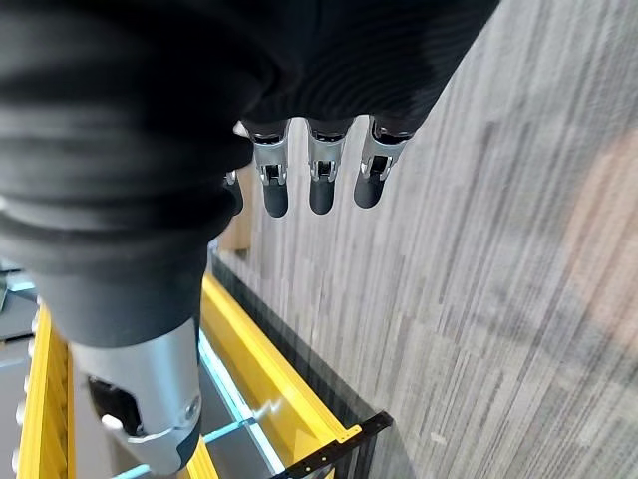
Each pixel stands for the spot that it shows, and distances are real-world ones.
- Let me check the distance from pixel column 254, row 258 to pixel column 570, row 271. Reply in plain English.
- They're about 913 mm apart.
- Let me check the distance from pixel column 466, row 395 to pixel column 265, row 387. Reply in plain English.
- They're about 574 mm apart.
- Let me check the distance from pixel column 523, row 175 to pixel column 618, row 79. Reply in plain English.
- They're about 143 mm apart.
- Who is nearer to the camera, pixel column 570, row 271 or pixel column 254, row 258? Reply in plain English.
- Pixel column 570, row 271, it seems.
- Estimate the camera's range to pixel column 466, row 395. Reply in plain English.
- Somewhere near 620 mm.
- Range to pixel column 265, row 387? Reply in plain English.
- 969 mm from the camera.
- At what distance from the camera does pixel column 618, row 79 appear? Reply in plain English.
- 363 mm or so.
